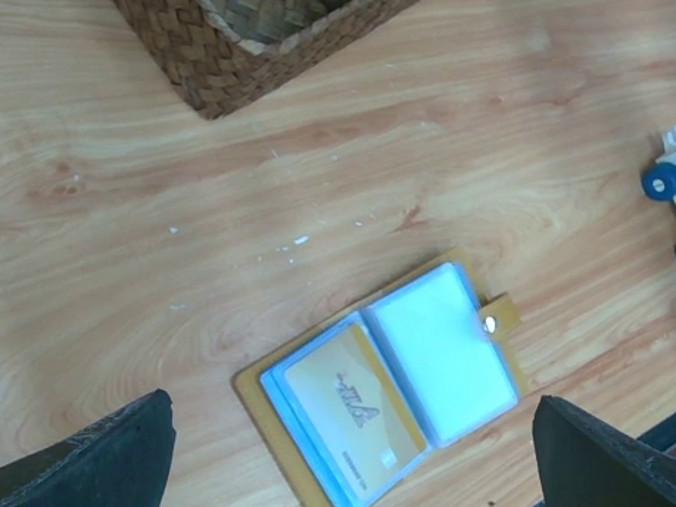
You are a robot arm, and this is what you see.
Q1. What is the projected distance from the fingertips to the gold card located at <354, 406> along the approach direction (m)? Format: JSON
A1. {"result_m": 0.111}

